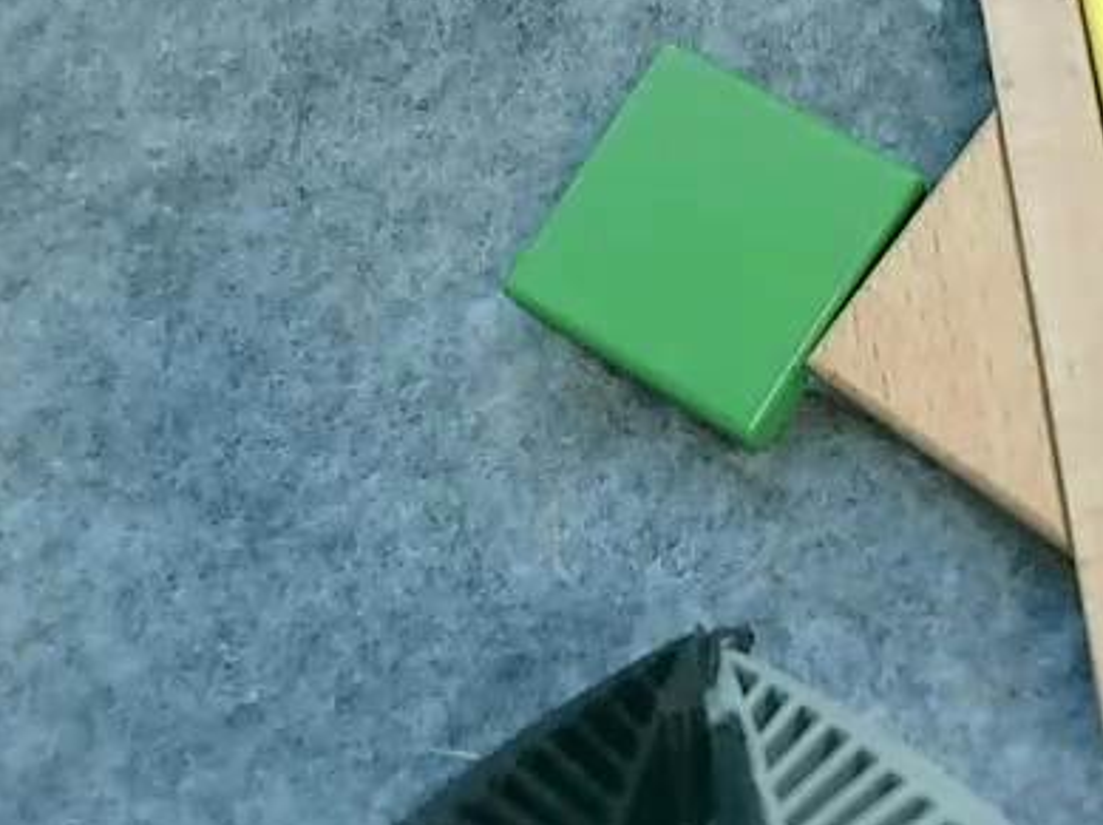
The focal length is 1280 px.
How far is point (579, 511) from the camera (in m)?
0.151
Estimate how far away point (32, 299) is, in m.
0.179
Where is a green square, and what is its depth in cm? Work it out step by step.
Pixel: (721, 222)
Edges: (632, 372), (789, 109)
Size in pixels = √((789 - 632)² + (372 - 109)²) = 306 px
Real size ≈ 3.4 cm
Distance = focal length · real size / size in pixels = 1280 · 3.4 / 306 = 14.2 cm
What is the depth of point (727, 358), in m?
0.138
